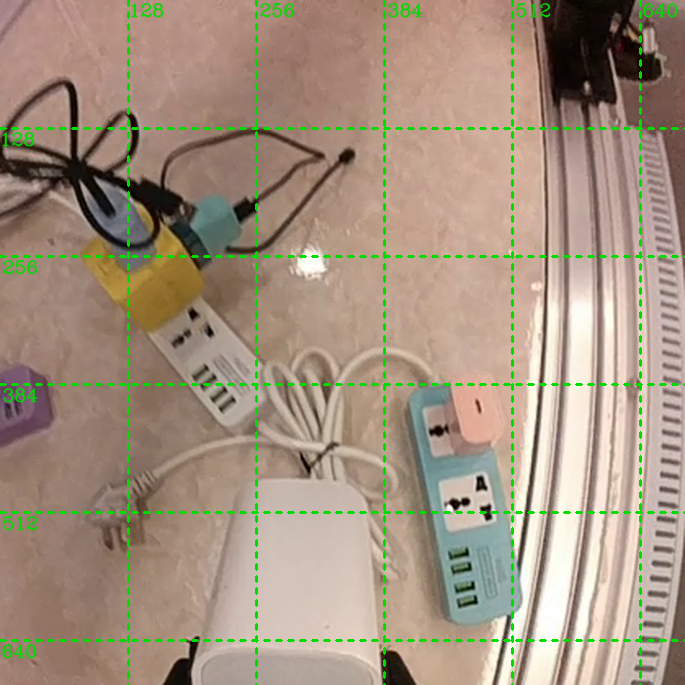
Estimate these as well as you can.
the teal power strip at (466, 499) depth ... 35.0 cm.
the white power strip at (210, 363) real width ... 4.8 cm.
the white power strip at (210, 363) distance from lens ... 40.6 cm.
